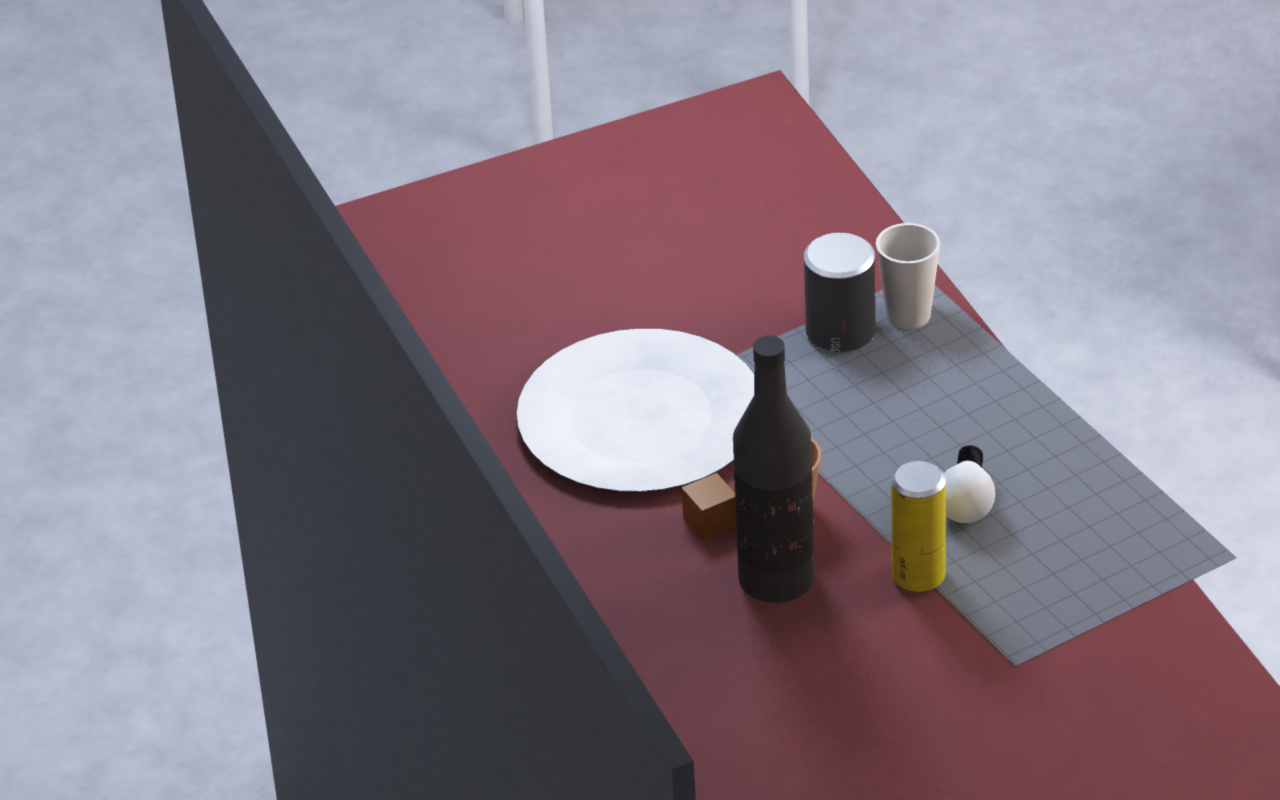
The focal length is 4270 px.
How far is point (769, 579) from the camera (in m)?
4.208
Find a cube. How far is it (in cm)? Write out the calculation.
Position in the image: (709, 506)
Edges: (698, 480), (720, 532)
Span in pixels = sqrt((720 - 698)^2 + (532 - 480)^2) = 56 px
Real span: about 5.6 cm
Distance from the camera = focal length * real span / span in pixels = 4270 * 5.6 / 56 = 427.0 cm
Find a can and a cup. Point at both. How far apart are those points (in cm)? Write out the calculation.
Can: at (918, 526), depth: about 416.6 cm
Cup: at (908, 273), depth: about 447.4 cm
Difference across the image: about 25.6 cm
Depth difference = 447.4 - 416.6 = 30.8 cm
Distance = sqrt(difference across the image^2 + depth difference^2) = sqrt(25.6^2 + 30.8^2) = 40.0 cm
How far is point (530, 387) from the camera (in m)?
4.470
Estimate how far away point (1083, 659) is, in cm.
414.9
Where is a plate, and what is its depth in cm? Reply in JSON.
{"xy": [636, 409], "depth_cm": 445.1}
